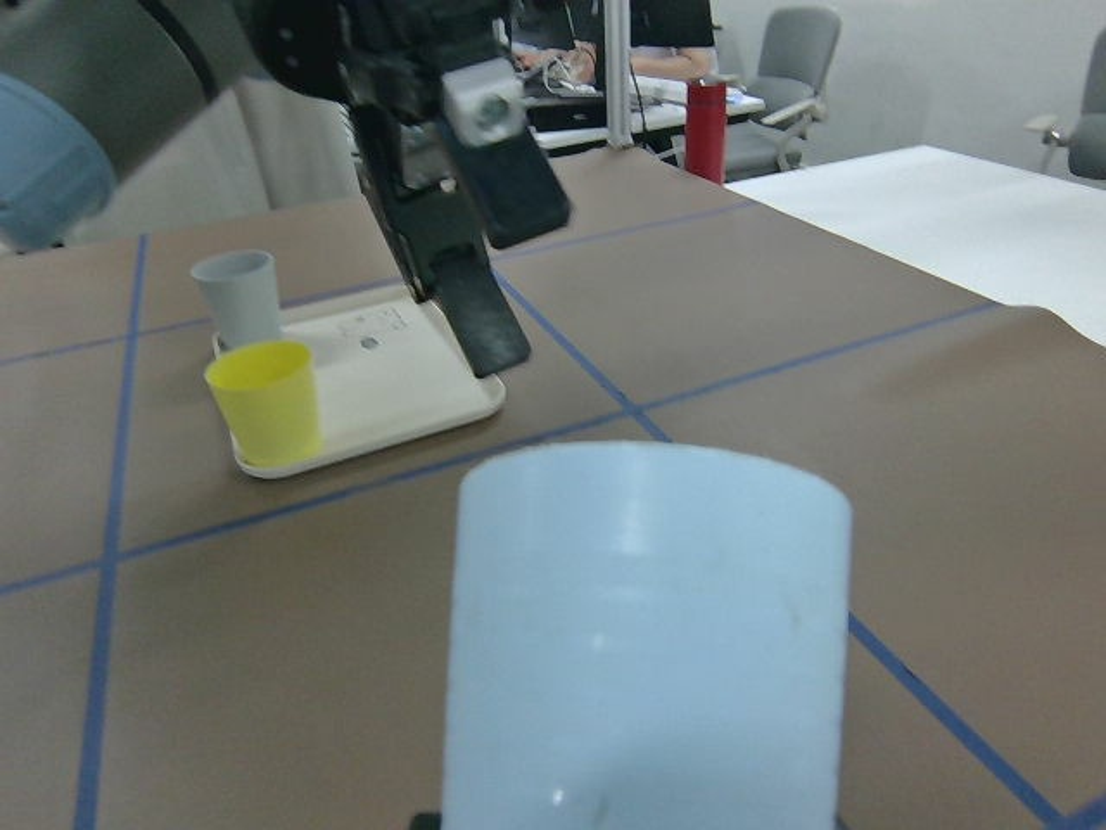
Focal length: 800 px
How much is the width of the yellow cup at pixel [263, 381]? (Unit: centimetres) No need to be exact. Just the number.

7

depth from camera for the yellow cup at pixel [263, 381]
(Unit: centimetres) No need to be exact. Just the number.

63

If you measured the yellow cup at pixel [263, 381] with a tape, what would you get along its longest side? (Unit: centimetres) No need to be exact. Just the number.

10

